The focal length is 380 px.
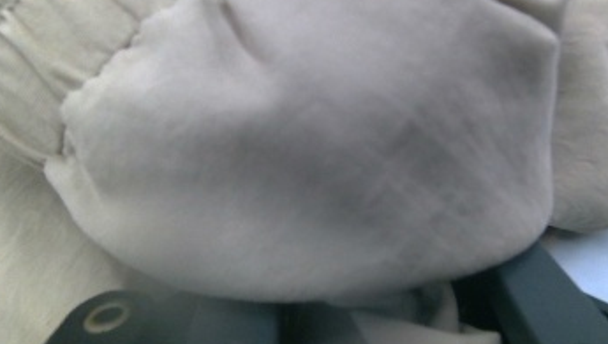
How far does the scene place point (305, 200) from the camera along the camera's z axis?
0.207 ft

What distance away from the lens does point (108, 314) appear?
0.07 metres

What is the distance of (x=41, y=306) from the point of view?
105 mm

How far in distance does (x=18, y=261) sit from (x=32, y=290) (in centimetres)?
1.4

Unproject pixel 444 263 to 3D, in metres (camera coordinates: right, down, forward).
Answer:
(0.024, 0.016, 0.066)

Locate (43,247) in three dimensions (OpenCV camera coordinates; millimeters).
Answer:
(-77, 22, 118)

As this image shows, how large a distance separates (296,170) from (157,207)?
26 mm

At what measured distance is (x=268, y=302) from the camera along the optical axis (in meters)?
0.06

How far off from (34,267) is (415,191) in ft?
0.37

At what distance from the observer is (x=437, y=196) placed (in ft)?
0.21

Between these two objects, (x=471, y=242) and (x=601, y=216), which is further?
(x=601, y=216)

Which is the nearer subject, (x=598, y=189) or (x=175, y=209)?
(x=175, y=209)

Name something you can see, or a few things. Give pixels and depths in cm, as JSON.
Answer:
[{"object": "cloth", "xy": [319, 142], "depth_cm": 6.0}]

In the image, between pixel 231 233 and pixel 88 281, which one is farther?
pixel 88 281

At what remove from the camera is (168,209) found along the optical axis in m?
0.07

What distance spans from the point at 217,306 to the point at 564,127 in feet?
0.32

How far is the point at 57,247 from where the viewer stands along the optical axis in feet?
0.38

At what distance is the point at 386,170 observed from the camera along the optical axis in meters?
0.06
